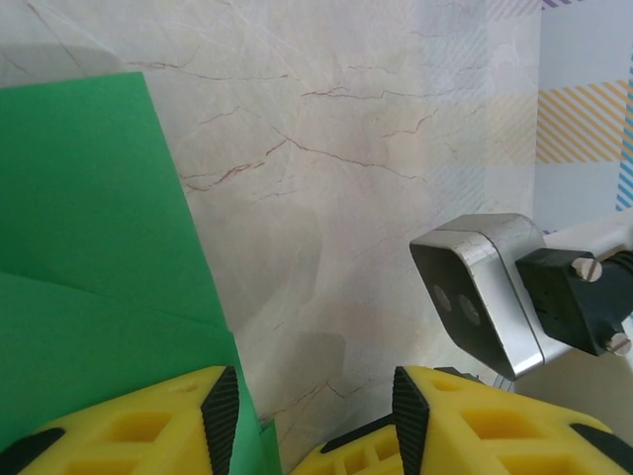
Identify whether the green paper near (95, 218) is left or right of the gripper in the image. left
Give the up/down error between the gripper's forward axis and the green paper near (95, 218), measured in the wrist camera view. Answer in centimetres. up: 4.5 cm
